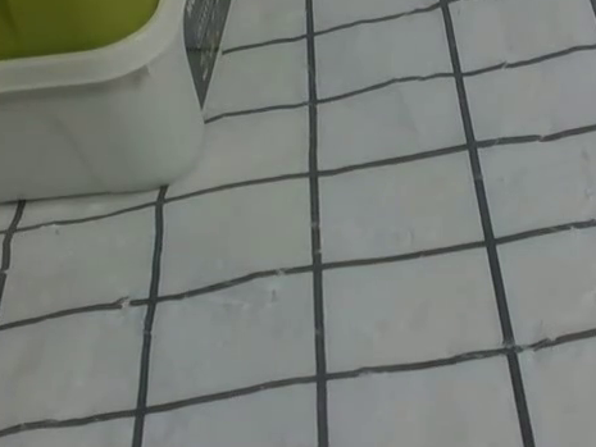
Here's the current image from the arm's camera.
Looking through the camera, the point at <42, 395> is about 12.7 inches away.
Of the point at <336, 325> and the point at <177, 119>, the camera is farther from the point at <177, 119>.
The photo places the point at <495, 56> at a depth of 15.5 inches.
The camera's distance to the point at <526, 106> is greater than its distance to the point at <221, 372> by 2.2 inches.
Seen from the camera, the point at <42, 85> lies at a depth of 13.2 inches.
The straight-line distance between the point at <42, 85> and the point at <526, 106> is 5.9 inches.
